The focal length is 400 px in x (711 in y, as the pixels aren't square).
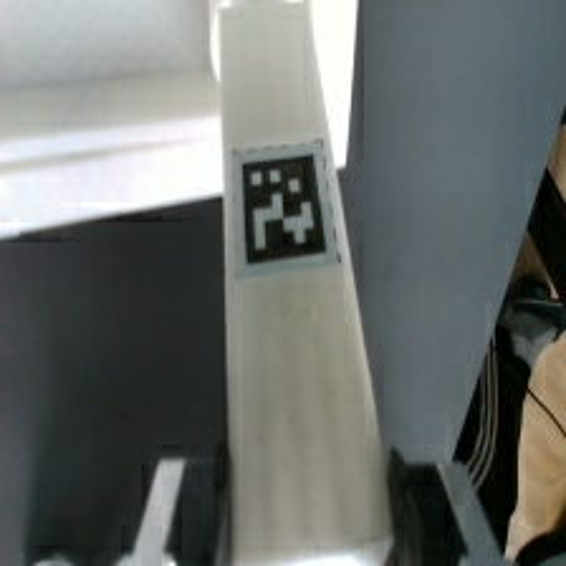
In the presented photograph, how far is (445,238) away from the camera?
29.3cm

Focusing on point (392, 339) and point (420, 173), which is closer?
point (420, 173)

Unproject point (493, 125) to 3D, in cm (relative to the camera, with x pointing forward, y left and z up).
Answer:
(25.6, -13.2, 5.5)

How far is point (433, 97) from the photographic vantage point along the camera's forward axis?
24.1 cm

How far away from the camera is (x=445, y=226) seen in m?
0.29

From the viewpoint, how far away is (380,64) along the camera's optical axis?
0.744 feet

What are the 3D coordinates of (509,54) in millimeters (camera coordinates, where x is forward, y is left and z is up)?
(236, -131, 75)

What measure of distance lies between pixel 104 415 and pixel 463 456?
128.5cm

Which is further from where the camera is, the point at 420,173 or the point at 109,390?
the point at 109,390

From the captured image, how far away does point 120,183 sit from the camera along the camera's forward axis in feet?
0.66

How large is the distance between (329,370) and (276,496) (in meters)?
0.02

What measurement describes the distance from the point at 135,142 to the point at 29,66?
2.24 inches

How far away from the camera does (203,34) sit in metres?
0.20

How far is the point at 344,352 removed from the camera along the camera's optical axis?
0.09 metres

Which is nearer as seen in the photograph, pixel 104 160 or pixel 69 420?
pixel 104 160

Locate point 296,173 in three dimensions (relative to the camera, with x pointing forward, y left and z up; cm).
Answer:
(10.5, -0.3, 1.6)

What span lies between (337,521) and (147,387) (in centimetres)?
26.2

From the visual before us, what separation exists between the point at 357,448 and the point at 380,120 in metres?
0.18

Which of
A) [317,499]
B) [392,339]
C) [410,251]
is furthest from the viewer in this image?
[392,339]

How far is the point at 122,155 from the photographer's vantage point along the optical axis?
0.20 meters

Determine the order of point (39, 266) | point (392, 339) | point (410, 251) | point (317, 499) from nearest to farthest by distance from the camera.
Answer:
point (317, 499) → point (39, 266) → point (410, 251) → point (392, 339)

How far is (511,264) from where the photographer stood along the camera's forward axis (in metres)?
0.32

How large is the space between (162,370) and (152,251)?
0.07m
